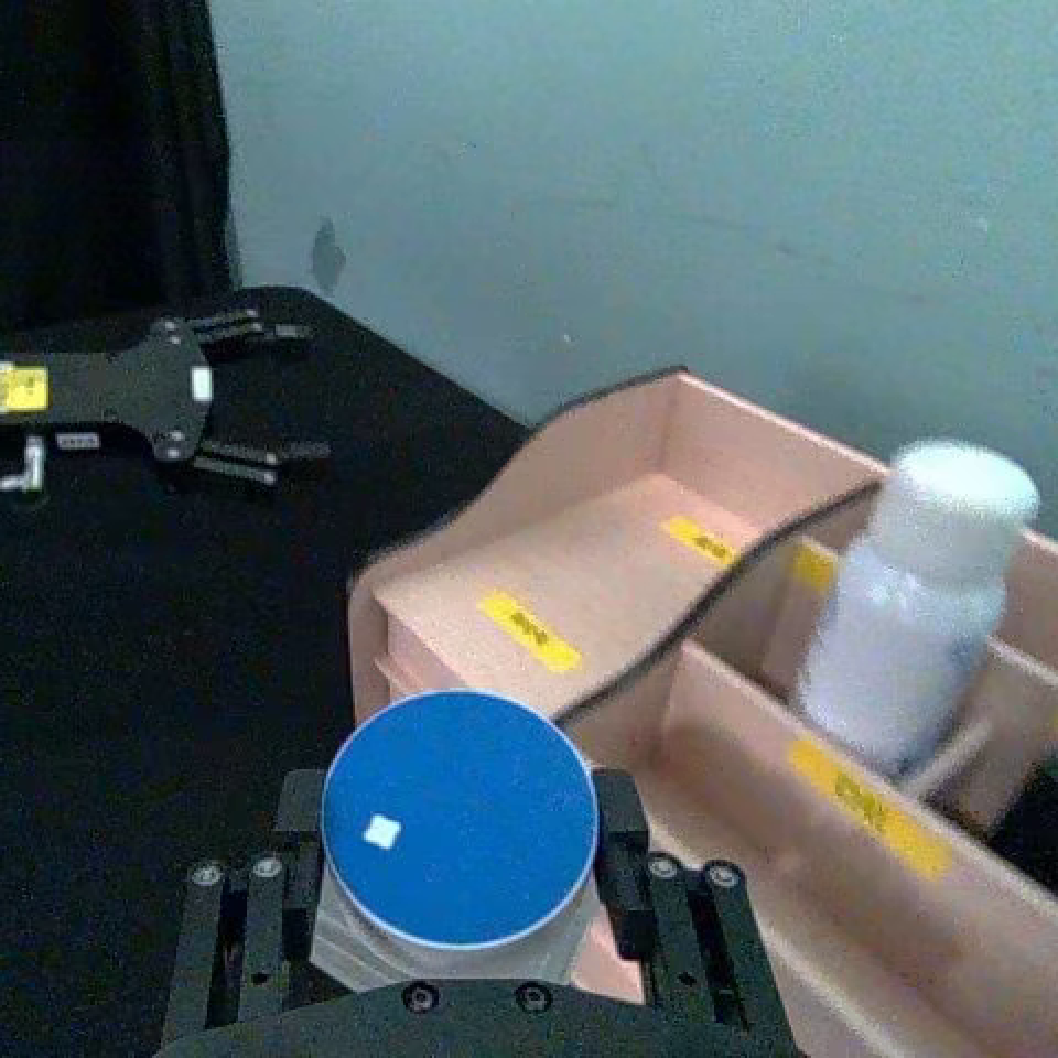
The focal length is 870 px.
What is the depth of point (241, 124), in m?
0.901
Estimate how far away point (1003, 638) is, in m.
0.318
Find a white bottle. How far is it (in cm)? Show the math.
Position in the image: (909, 607)
Edge pixels: (848, 747), (984, 448)
Span in the image = √((984 - 848)² + (747 - 448)²) = 328 px
Actual span ≈ 9.6 cm
Distance from the camera = focal length × actual span / span in the image = 870 × 9.6 / 328 = 25.5 cm
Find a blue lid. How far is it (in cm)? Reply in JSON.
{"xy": [457, 823], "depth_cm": 14.6}
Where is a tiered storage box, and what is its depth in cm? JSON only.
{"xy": [622, 472], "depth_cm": 42.1}
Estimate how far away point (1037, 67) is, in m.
0.326
